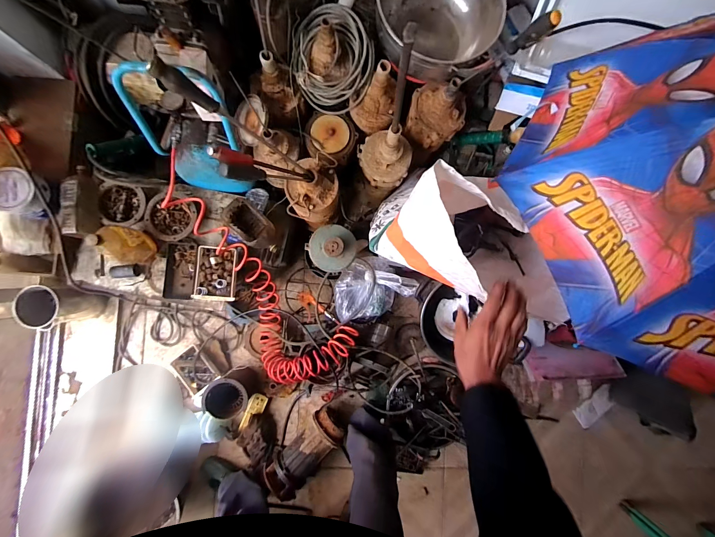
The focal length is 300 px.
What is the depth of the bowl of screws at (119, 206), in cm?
91.9
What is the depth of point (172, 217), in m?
0.916
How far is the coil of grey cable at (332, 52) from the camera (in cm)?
84.3
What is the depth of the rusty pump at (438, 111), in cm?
88.4
